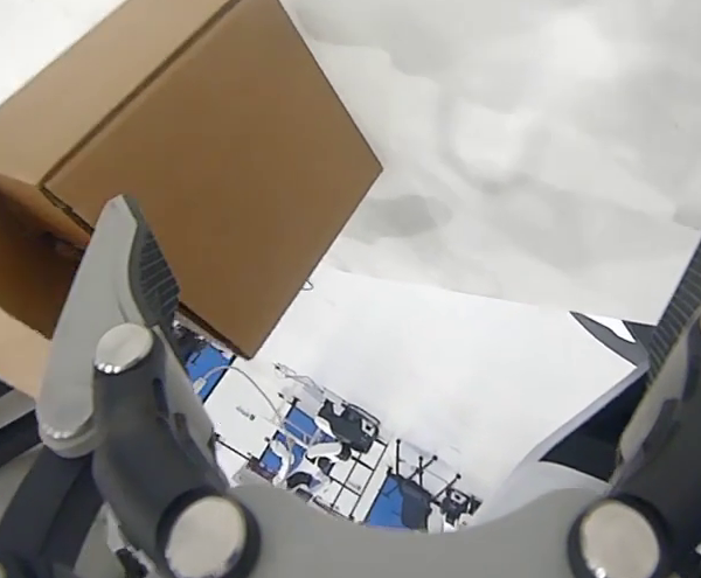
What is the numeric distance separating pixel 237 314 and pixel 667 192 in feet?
0.388

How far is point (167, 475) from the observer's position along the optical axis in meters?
0.077

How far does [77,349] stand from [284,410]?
14.756 feet

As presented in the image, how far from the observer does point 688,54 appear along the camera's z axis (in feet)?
0.312

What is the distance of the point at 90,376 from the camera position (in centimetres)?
9.2

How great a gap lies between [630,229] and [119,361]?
0.429 ft

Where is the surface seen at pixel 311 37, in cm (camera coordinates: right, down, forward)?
(-1.0, -7.2, 15.4)

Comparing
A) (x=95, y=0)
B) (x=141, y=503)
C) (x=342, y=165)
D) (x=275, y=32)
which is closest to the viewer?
(x=141, y=503)

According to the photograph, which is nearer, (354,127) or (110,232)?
(110,232)

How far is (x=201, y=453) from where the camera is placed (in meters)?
0.086

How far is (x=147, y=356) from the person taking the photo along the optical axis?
0.090m

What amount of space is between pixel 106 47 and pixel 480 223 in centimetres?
13.2

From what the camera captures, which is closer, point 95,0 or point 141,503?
point 141,503

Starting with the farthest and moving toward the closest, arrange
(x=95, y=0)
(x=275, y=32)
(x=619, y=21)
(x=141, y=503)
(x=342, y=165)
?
(x=95, y=0), (x=342, y=165), (x=275, y=32), (x=619, y=21), (x=141, y=503)

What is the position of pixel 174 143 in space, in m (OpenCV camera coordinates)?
(-0.041, -0.035, 0.136)

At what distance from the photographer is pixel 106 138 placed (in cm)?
12.8

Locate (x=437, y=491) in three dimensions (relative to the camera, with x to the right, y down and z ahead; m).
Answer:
(0.695, 1.466, 4.452)

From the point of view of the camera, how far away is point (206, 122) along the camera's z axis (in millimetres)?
139

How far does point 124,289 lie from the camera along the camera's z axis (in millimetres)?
101

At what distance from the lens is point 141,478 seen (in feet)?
0.251

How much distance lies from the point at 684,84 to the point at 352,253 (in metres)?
0.193
